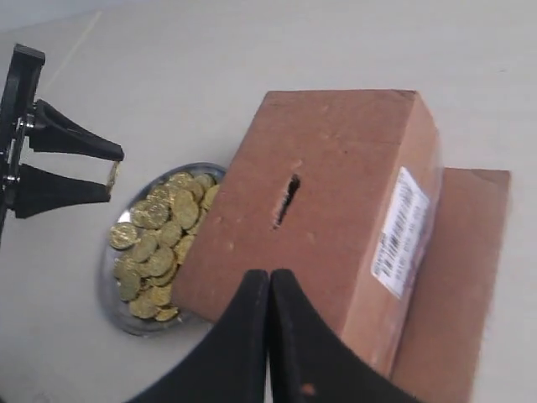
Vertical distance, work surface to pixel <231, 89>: 0.0 in
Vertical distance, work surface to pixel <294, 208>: 4.3 in
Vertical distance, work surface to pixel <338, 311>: 4.3 in
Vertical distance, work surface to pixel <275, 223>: 4.3 in
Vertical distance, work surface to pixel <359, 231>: 4.3 in
